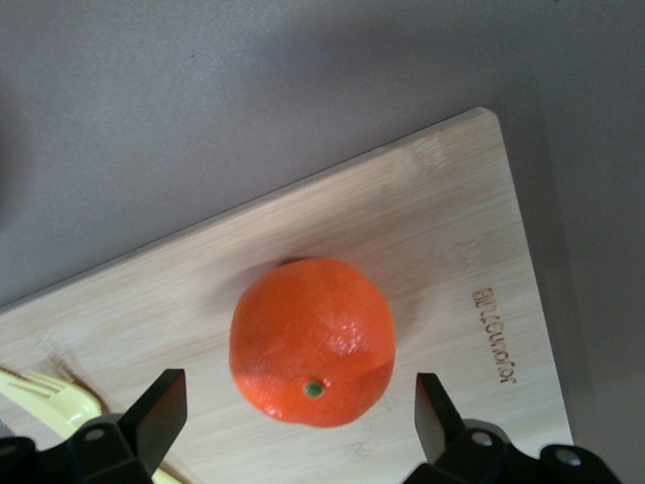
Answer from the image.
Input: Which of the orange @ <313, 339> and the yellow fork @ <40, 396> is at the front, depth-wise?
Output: The orange.
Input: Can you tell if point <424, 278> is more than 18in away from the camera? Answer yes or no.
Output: No.
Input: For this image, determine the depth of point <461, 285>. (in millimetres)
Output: ~198mm.
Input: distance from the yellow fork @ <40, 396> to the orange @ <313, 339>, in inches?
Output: ~7.6in.
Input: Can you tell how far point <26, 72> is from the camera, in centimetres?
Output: ~17.1cm.
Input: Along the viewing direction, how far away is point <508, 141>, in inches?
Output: ~7.1in.
